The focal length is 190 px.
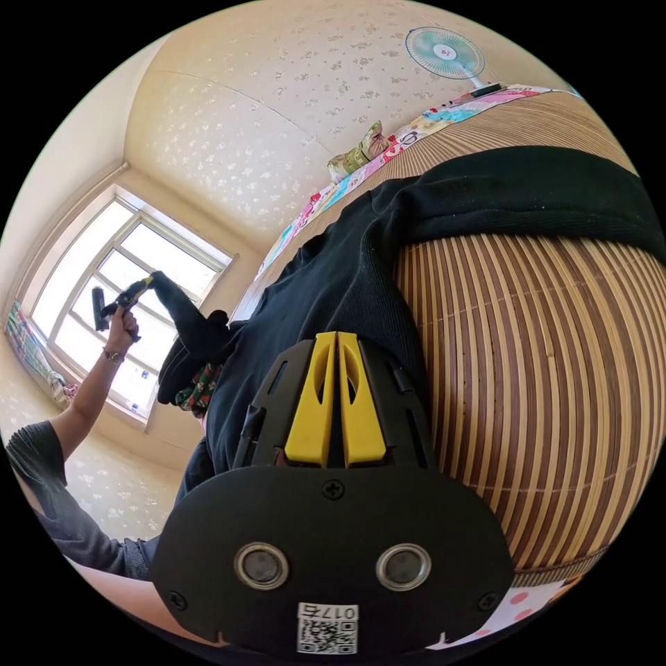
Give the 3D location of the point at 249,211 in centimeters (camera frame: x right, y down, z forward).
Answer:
(-88.8, -141.0, 172.9)

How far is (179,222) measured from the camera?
1.595m

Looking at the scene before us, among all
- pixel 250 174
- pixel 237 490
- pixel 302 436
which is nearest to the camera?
pixel 237 490

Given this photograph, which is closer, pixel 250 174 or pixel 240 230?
pixel 250 174

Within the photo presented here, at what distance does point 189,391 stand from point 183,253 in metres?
2.176

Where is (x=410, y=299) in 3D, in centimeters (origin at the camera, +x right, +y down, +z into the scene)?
(6.6, -3.5, 15.2)

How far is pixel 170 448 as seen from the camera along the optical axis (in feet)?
4.369

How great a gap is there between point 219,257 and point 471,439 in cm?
260.0

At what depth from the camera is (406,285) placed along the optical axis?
0.163m

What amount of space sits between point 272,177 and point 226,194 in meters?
0.604

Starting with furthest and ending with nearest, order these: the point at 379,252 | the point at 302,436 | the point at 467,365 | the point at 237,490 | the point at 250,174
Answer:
the point at 250,174
the point at 379,252
the point at 467,365
the point at 302,436
the point at 237,490

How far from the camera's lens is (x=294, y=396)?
0.078 m

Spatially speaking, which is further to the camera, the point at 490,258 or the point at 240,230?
the point at 240,230

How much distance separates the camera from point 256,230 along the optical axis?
1.954m

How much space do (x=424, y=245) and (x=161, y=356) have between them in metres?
2.315

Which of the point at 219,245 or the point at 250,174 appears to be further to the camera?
the point at 219,245

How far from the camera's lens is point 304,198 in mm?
1533

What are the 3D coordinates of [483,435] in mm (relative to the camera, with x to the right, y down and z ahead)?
(72, 44, 69)

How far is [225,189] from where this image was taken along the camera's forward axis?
1.489 meters

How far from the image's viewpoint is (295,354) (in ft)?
0.330

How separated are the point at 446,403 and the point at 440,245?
0.454 feet

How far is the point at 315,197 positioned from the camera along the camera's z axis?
4.433ft

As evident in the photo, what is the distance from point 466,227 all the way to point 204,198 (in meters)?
2.635
